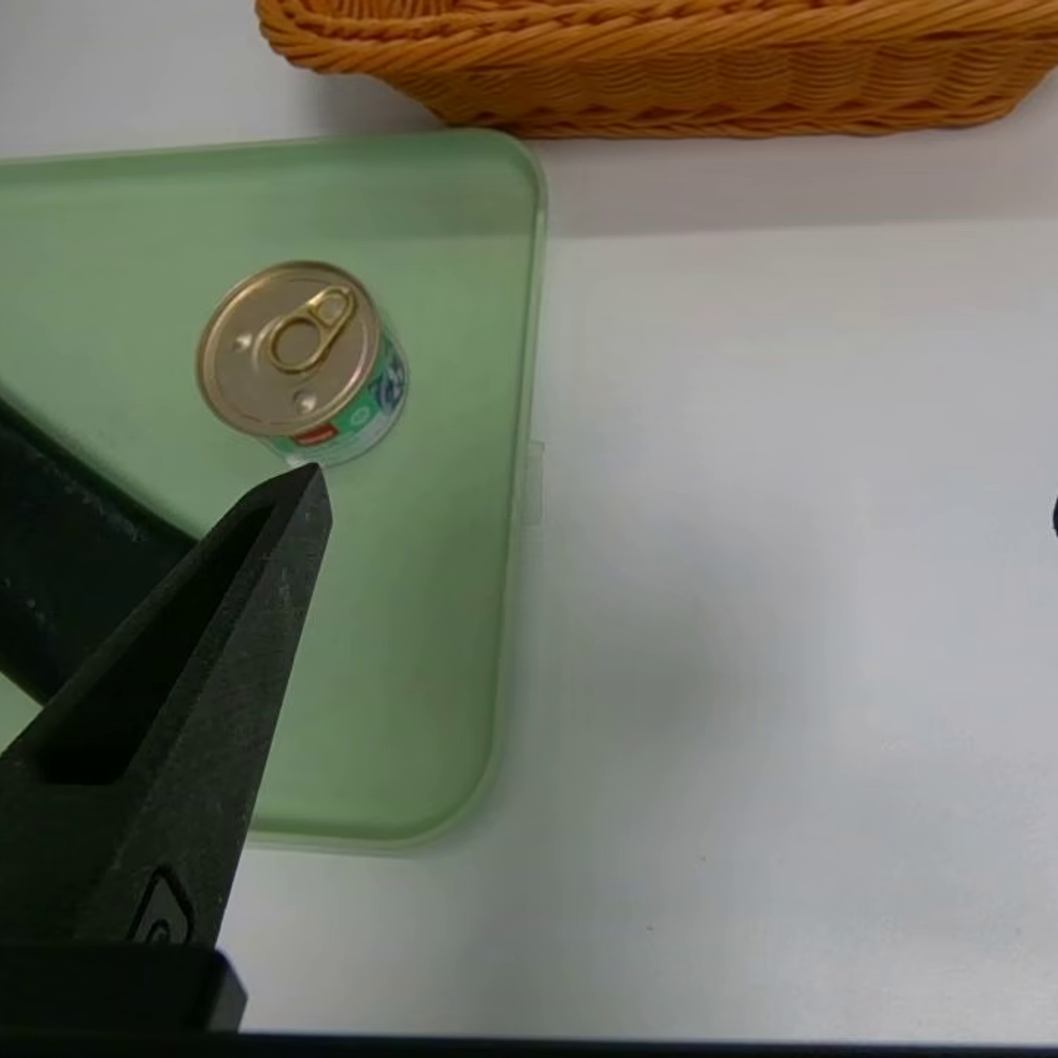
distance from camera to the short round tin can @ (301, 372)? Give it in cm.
I'd estimate 32 centimeters.
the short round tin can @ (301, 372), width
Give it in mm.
My estimate is 72 millimeters.
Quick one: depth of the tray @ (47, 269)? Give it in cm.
40 centimeters or so.
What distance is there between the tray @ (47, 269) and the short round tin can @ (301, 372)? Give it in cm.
I'd say 16 centimeters.
